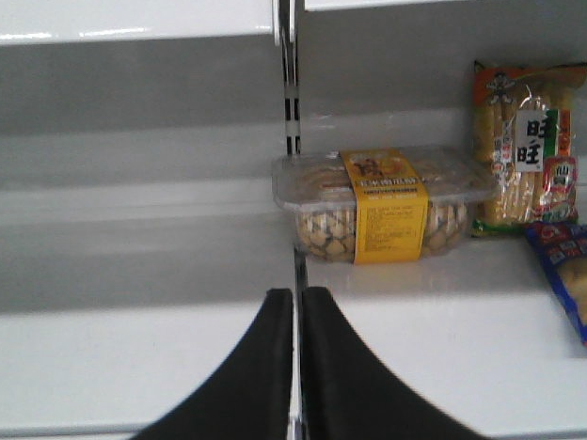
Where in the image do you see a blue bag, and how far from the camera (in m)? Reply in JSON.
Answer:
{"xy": [573, 279], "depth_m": 0.441}

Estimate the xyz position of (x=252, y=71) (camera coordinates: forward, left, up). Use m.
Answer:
(0.574, 0.050, 0.184)

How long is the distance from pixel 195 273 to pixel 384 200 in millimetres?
230

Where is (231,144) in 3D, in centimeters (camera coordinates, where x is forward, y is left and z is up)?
(61.7, 8.1, 10.1)

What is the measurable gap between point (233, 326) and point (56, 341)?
16.6cm

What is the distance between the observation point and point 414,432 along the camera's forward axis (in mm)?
61

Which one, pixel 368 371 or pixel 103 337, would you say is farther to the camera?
pixel 103 337

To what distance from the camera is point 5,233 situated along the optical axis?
654mm

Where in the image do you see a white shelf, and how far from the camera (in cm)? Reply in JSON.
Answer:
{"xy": [136, 353], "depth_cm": 42.8}

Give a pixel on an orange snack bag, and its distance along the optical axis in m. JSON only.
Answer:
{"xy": [526, 137], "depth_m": 0.544}

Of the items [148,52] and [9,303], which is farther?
[148,52]

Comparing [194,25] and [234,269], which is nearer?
[194,25]

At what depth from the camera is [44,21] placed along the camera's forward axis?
0.225m

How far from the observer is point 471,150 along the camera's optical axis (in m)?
0.615

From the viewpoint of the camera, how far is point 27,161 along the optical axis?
0.630 metres

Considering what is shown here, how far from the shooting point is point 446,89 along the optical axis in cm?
58.4

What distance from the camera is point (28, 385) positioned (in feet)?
1.314

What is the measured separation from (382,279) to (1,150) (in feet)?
1.711

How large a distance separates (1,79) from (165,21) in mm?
476

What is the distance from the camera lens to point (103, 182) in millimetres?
643
